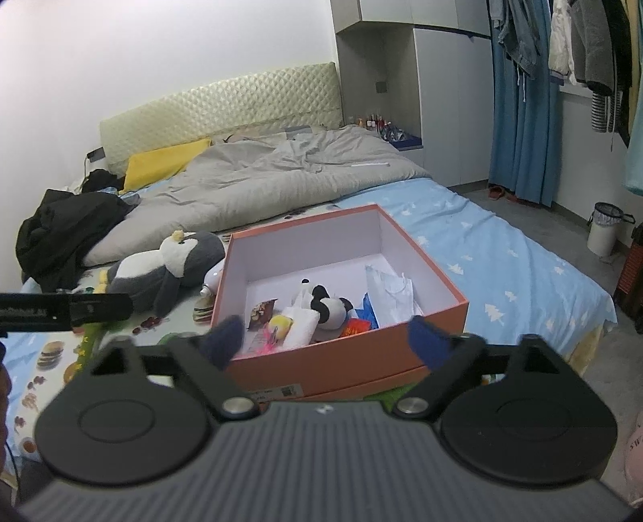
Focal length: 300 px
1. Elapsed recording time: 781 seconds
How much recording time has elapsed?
The elapsed recording time is 781 seconds.
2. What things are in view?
A bed with a grey quilt, a yellow pillow, a penguin-like plush toy, a box of small items, hanging clothes, a blue curtain, a small bin and a black gripper are in view.
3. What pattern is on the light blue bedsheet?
Small white star-like shapes
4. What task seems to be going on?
The gripper seems to be putting items into or taking them out of an open box on the bed.
5. Please determine whether the spot at x=383, y=166 is closer to the camera than the bed seen at x=502, y=261.
No
6. The spot at x=127, y=362 vs the spot at x=244, y=117: is the first one farther from the camera?
No
7. Tell me the distance between the camera and the spot at x=566, y=252.
1.41 meters
8. Is the spot at x=282, y=125 nearer to the point the photo was taken from than the spot at x=440, y=322?
No
